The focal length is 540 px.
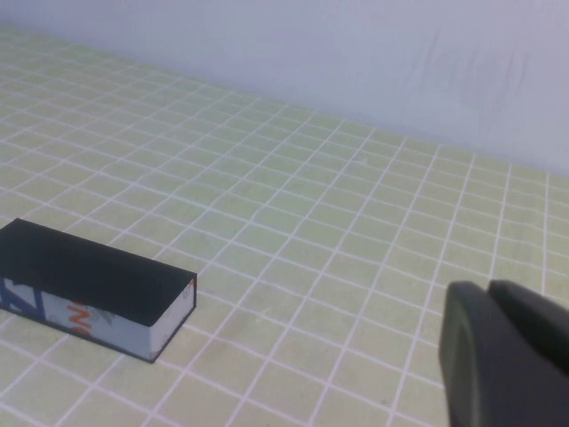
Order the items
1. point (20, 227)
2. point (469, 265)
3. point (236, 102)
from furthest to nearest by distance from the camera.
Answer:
point (236, 102), point (469, 265), point (20, 227)

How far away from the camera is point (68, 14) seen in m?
0.966

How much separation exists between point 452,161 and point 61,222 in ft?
1.639

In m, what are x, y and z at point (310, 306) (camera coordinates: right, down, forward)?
(0.024, 0.071, 0.471)

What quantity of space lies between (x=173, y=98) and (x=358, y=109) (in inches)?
11.12

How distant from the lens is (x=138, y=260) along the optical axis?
441mm

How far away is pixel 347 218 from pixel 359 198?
0.048 meters

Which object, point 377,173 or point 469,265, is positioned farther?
point 377,173

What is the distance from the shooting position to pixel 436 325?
46.6 cm

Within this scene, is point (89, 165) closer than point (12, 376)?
No

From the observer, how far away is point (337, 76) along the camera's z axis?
0.807 metres

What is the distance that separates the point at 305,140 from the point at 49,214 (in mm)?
352

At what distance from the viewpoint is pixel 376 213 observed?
0.607 metres

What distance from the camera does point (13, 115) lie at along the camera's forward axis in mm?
727

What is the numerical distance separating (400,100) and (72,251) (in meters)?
0.522

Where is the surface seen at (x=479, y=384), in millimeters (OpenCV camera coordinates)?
(23, 19, 65)

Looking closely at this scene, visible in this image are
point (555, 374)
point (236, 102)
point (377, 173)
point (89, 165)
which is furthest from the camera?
point (236, 102)

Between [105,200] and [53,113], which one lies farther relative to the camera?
[53,113]

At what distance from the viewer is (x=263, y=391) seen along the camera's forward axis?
390 millimetres

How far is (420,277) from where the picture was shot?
52.0cm

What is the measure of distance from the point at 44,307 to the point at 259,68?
0.561 metres

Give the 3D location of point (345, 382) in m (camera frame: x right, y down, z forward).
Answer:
(0.047, 0.118, 0.405)

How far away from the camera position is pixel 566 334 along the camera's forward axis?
8.7cm
